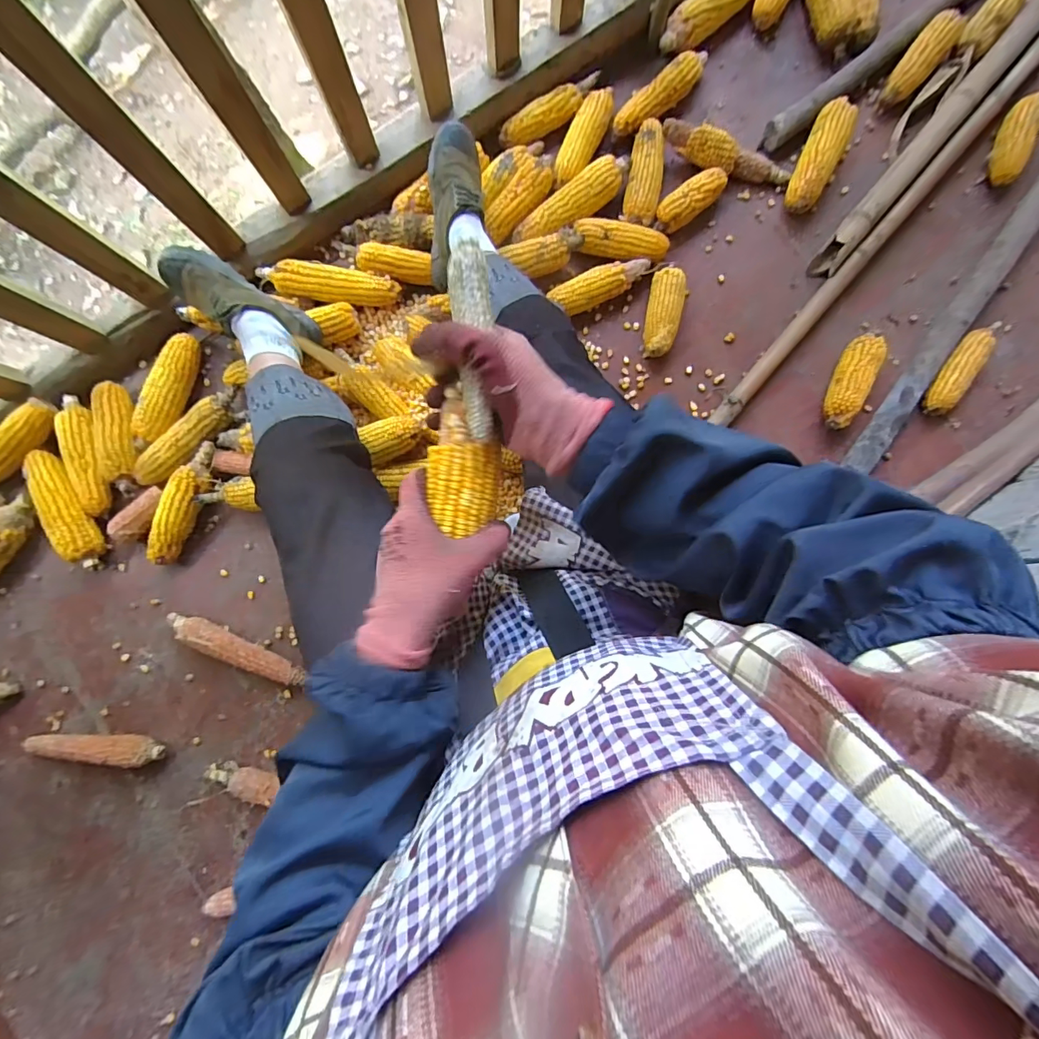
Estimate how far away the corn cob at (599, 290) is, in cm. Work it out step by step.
Edges: (557, 305), (649, 260)
Real size ≈ 17.4 cm
Apparent size = √((649 − 557)² + (305 − 260)²) = 102 px
Focal length ≈ 480 px
Depth = focal length × real size ÷ apparent size = 480 × 17.4 ÷ 102 = 81.9 cm
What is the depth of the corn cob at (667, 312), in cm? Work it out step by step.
Edges: (672, 266), (655, 359)
Real size ≈ 16.0 cm
Apparent size = √((672 − 655)² + (359 − 266)²) = 95 px
Depth = focal length × real size ÷ apparent size = 480 × 16.0 ÷ 95 = 80.8 cm
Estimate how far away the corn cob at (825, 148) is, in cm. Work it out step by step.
Edges: (848, 97), (793, 215)
Real size ≈ 22.2 cm
Apparent size = √((848 − 793)² + (215 − 97)²) = 130 px
Depth = focal length × real size ÷ apparent size = 480 × 22.2 ÷ 130 = 82.0 cm
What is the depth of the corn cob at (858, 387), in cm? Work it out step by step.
Edges: (874, 333), (831, 429)
Real size ≈ 17.0 cm
Apparent size = √((874 − 831)² + (429 − 333)²) = 105 px
Depth = focal length × real size ÷ apparent size = 480 × 17.0 ÷ 105 = 77.7 cm
